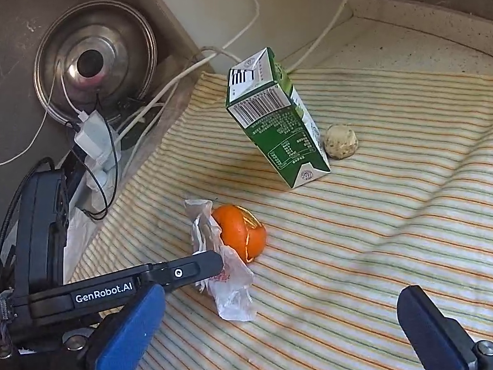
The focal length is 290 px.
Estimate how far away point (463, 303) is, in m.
0.140
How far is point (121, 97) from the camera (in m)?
0.539
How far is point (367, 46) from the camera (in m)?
0.366
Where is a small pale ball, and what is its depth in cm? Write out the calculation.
Location: (342, 142)
Edges: (332, 124), (347, 158)
Size in pixels = sqrt((347 - 332)^2 + (158 - 124)^2) = 37 px
Physical size: about 3.3 cm
Depth = focal length * physical size / size in pixels = 290 * 3.3 / 37 = 25.9 cm
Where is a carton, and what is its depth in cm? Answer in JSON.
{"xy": [276, 118], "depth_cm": 20.8}
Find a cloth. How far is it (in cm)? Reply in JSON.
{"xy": [464, 203], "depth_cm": 17.6}
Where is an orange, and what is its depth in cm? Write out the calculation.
Location: (239, 233)
Edges: (215, 207), (262, 251)
Size in pixels = sqrt((262 - 215)^2 + (251 - 207)^2) = 64 px
Physical size: about 5.1 cm
Depth = focal length * physical size / size in pixels = 290 * 5.1 / 64 = 23.1 cm
